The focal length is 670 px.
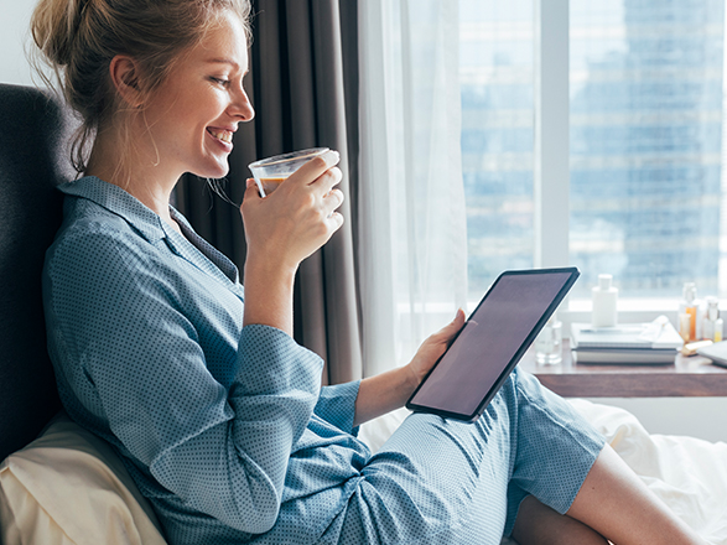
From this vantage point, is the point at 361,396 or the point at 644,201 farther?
the point at 644,201

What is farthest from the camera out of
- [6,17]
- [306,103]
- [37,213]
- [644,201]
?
[644,201]

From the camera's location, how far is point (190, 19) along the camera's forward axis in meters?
1.00

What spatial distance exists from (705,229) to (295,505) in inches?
73.0

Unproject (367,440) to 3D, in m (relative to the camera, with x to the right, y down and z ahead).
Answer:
(0.01, 0.35, 1.40)

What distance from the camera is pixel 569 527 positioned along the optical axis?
1.06 m

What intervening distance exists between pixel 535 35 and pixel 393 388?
132 centimetres

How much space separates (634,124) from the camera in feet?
7.13

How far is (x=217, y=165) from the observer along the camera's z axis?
110 centimetres

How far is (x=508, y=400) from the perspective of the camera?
1.14 meters

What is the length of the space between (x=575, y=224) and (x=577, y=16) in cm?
66

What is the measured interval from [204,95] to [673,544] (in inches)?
37.6

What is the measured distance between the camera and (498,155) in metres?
2.10

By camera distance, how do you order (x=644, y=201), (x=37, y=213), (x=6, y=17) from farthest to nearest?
(x=644, y=201)
(x=6, y=17)
(x=37, y=213)

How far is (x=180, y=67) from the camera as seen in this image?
3.31 feet

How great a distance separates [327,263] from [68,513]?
4.01ft

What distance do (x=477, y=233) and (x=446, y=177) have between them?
28cm

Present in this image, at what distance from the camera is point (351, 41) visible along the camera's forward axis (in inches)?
74.9

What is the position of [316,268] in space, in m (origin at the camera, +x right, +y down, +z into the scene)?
(-0.13, -0.01, 1.91)

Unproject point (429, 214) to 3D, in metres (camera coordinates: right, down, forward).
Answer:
(0.19, -0.17, 1.98)

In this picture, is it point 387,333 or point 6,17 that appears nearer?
point 6,17

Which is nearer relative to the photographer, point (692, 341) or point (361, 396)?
point (361, 396)

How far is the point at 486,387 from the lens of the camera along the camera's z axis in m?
1.00
